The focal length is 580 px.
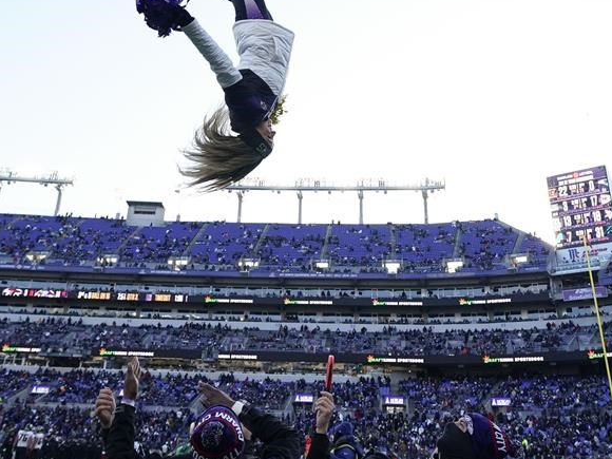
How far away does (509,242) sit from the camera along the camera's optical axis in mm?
62480

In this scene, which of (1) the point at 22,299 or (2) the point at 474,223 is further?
(2) the point at 474,223

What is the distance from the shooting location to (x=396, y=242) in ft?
217

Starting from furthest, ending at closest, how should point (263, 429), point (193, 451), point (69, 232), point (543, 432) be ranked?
point (69, 232)
point (543, 432)
point (263, 429)
point (193, 451)

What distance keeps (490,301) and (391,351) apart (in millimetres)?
11096

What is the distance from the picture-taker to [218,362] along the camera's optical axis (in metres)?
49.5

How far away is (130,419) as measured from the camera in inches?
122

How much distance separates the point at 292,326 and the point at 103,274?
19.5 meters

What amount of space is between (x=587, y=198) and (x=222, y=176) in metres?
54.1

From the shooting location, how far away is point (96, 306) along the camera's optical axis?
55892 millimetres

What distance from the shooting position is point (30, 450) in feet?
62.9

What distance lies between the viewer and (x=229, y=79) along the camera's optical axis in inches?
188

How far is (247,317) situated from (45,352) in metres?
18.2

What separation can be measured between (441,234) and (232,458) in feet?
217

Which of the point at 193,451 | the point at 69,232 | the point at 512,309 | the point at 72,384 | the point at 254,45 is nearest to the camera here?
the point at 193,451

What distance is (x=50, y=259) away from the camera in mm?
58382

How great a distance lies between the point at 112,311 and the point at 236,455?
5592 cm

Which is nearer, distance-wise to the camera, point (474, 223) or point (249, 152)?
point (249, 152)

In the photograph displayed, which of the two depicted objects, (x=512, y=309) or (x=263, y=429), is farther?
(x=512, y=309)

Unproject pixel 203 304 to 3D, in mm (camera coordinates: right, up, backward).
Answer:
(-10119, -7239, -56578)

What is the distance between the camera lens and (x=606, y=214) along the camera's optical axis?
53.3 meters

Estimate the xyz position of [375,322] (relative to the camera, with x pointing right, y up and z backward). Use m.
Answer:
(6.18, -8.45, -55.15)

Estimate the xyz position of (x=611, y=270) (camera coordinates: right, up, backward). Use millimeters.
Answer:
(23399, -3057, -47790)
